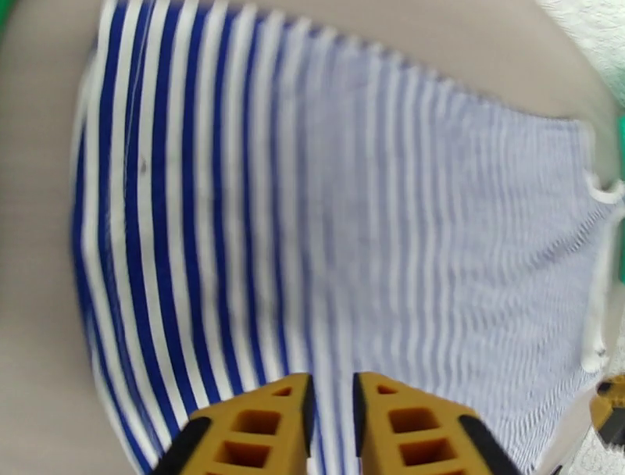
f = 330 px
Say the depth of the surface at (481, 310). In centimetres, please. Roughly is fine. I'd say 16 cm.
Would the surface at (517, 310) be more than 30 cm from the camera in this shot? No.
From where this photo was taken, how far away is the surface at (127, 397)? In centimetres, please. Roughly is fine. It's roughly 8 cm from the lens.
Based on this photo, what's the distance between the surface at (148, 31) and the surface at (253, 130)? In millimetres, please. It's about 53 mm.
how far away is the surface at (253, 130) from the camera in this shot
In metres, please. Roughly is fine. Looks like 0.10 m.
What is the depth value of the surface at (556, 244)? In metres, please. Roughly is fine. It's roughly 0.20 m from the lens.
